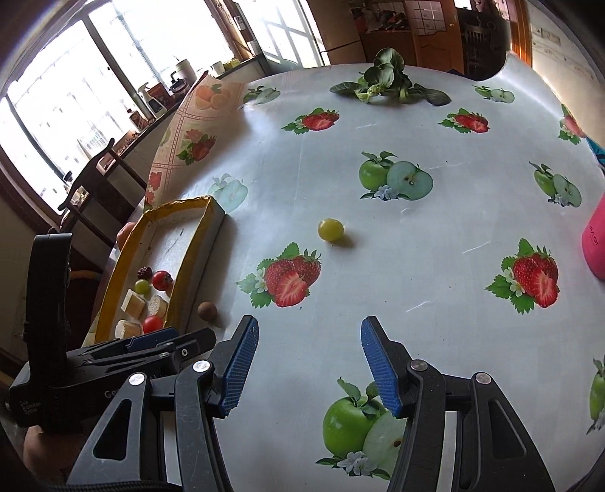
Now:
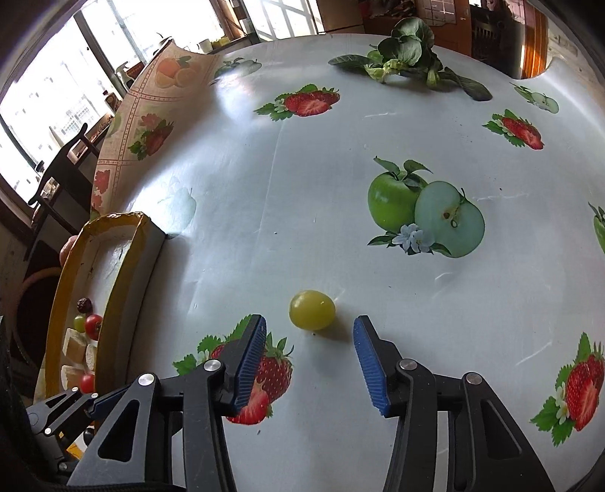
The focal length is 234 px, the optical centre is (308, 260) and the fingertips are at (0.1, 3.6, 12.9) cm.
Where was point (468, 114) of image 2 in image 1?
[429, 117]
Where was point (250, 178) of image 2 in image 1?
[285, 170]
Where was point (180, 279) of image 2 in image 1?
[241, 233]
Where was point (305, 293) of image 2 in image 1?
[326, 219]
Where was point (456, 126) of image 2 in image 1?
[419, 126]
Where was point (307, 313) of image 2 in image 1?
[328, 229]
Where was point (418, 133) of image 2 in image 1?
[390, 135]
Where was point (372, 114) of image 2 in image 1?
[361, 126]
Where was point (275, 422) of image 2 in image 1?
[311, 299]
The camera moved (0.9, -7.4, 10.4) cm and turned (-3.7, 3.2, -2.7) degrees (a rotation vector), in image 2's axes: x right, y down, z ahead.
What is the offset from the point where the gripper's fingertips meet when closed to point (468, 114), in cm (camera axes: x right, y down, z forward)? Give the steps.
Same point in image 1: (429, 117)
Lens distortion: too large to triangulate
Estimated depth: about 17.1 cm
Right of the camera: about 17.4 cm
Down from the camera: about -15.9 cm
From the fingertips = (right, down, depth) - fingertips = (17.4, -15.9, 17.1) - (0.1, 3.6, 12.9) = (17.3, -19.5, 4.2) cm
Is that point where the fingertips would close? no
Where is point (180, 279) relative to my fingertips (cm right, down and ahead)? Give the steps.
Same point in image 1: (241, 233)
Lens distortion: large, but it mostly cancels out here
Corrected for the turn = (241, 233) rotated by (3.7, -3.2, 2.7) degrees = (228, 213)
Shift in y = 213 - 279 = -66 px
Pixels from centre = 213 - 260 = -47 px
Depth = (focal length * move down - pixels from centre * move ahead) / shift = (234 * (-7.4) - (-47) * 10.4) / (-66) = (-1731.6 - (-488.8)) / (-66) = -1242.8 / (-66) = 18.8 cm
Right of the camera: about -11.6 cm
Down from the camera: about 1.7 cm
From the fingertips = (right, down, depth) - fingertips = (-11.6, 1.7, 18.8) - (0.1, 3.6, 12.9) = (-11.7, -1.9, 5.9) cm
Is that point where the fingertips would close? no
